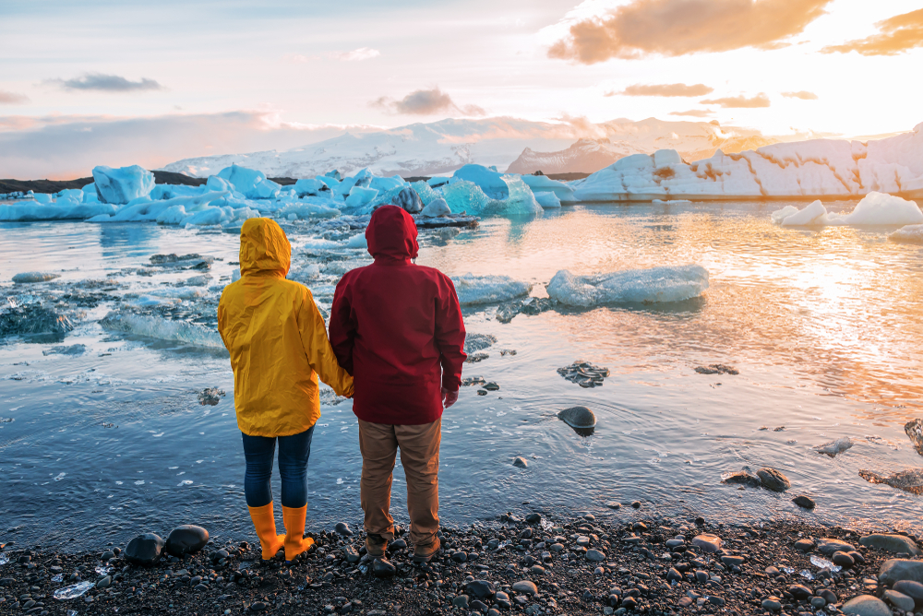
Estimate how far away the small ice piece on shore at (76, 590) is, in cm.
210.7
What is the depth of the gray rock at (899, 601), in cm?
195.9
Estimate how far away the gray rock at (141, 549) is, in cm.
230.1
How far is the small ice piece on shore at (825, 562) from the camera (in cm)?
220.3
